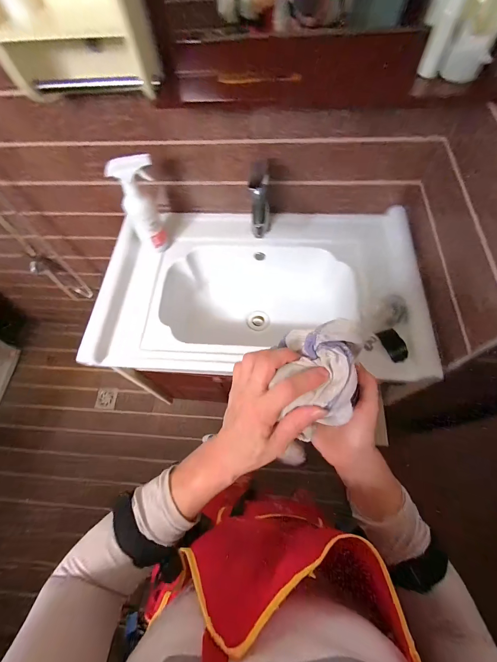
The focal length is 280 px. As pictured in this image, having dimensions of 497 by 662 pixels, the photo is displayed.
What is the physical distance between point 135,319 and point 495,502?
750 millimetres

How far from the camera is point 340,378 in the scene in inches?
9.70

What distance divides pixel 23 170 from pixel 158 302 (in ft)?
1.59

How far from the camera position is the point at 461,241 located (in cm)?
52.6

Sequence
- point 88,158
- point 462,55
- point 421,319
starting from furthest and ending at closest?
point 88,158, point 421,319, point 462,55

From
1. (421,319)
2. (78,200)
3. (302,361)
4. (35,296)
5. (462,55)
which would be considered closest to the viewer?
(302,361)

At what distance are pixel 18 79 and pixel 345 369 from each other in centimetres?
68.5

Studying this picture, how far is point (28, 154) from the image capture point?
0.66 metres

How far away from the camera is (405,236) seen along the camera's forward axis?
67.2 centimetres

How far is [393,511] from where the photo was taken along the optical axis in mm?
279

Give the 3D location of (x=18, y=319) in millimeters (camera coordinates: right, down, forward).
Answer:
(-1183, -59, 1442)

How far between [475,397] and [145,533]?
1.760 feet

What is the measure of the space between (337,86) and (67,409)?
1.66 meters

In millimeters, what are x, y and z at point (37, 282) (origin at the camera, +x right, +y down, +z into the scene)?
(-1089, -249, 1448)

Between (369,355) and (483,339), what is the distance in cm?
20.0

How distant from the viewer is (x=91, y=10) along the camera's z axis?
0.47 m

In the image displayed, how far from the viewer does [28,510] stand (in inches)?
34.08

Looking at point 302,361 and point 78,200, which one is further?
point 78,200

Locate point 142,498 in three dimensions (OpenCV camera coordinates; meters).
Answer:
(-0.109, 0.172, 0.287)

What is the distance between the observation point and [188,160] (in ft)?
2.27

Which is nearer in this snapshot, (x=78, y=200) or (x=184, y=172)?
(x=184, y=172)

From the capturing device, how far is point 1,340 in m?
1.40
